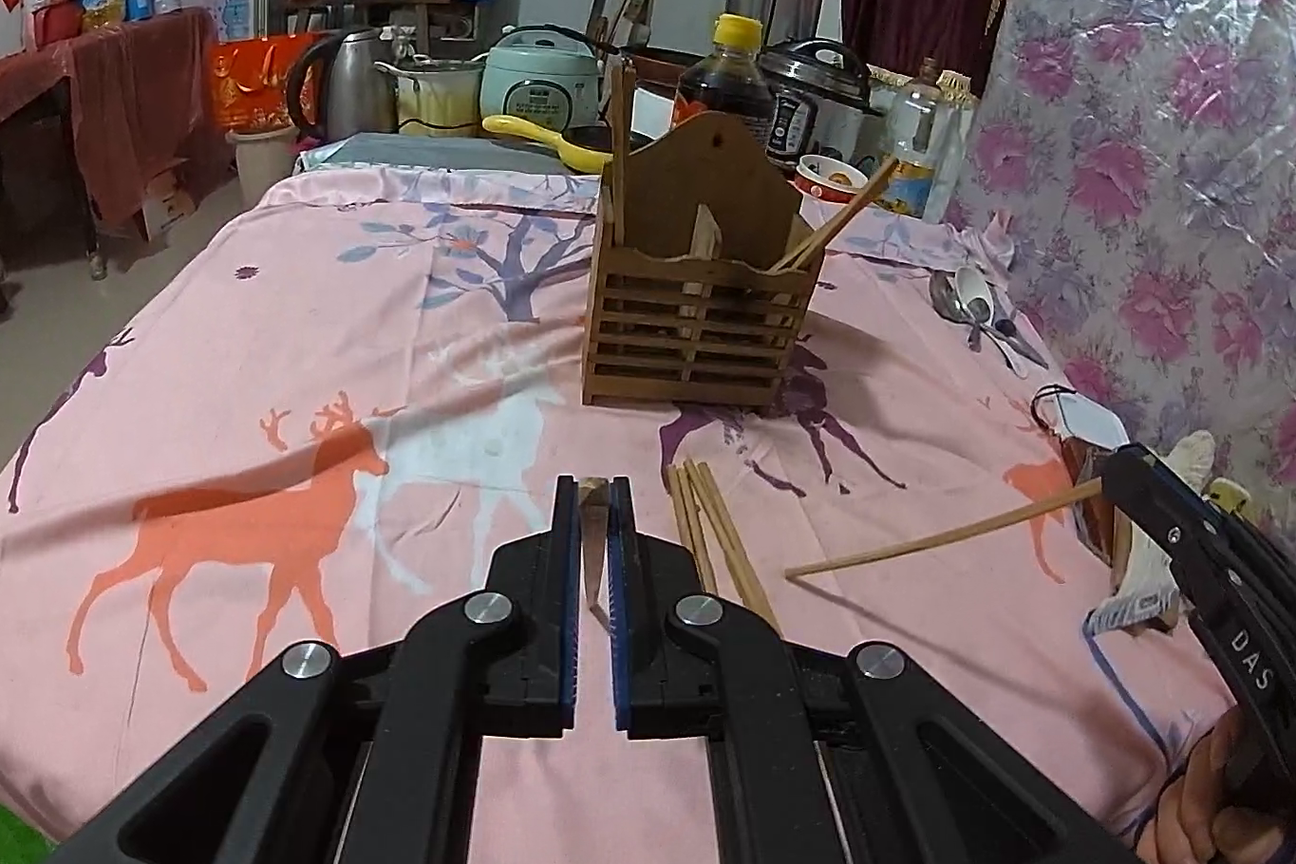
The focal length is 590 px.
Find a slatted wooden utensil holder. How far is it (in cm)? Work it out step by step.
Pixel: (691, 310)
Opposite edges: (694, 402), (722, 113)
Size in pixels = sqrt((722 - 694)^2 + (402 - 113)^2) = 290 px
Physical size: about 20.0 cm
Distance = focal length * physical size / size in pixels = 590 * 20.0 / 290 = 40.7 cm
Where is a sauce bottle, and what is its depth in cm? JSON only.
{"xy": [724, 83], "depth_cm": 36.7}
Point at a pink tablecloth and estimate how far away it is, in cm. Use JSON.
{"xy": [259, 386], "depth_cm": 36.7}
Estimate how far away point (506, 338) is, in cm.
44.7
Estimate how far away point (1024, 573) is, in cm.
29.8
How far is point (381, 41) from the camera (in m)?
0.925
